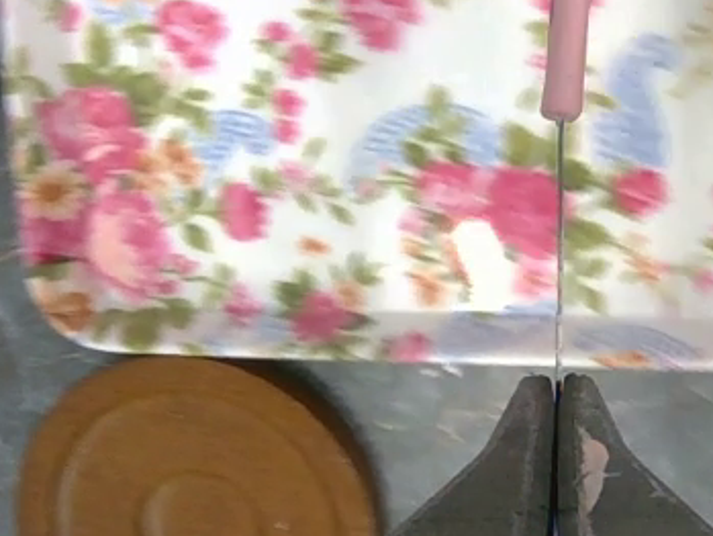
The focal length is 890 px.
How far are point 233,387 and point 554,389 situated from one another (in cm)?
13.8

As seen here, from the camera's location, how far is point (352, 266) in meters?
0.250

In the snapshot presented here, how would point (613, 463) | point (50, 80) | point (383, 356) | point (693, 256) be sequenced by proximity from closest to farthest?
point (613, 463)
point (693, 256)
point (383, 356)
point (50, 80)

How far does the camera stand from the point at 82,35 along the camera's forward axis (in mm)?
269

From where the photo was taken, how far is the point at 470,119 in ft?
0.761

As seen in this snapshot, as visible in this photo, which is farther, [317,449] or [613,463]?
[317,449]

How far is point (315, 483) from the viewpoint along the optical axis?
25.7 centimetres

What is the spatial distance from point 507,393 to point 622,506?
0.520 feet

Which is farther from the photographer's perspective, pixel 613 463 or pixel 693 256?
pixel 693 256

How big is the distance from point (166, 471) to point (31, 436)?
5.1 centimetres

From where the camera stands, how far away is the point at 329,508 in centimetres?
25.6

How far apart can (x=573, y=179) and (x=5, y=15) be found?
0.156 m

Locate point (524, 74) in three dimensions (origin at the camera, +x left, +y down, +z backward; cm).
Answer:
(-4.3, -5.0, -22.5)

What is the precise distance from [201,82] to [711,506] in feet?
0.596

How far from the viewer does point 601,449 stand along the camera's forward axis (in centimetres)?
10.5

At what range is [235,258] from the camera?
263 mm

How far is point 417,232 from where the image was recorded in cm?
24.2

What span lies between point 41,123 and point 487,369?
0.139 meters

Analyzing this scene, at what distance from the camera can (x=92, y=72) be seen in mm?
269

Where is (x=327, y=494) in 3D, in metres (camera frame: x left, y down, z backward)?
(0.007, 0.064, -0.256)

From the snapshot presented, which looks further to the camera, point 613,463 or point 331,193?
point 331,193

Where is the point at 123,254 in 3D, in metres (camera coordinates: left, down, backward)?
(0.064, -0.004, -0.275)

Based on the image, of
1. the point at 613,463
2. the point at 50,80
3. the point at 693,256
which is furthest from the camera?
the point at 50,80
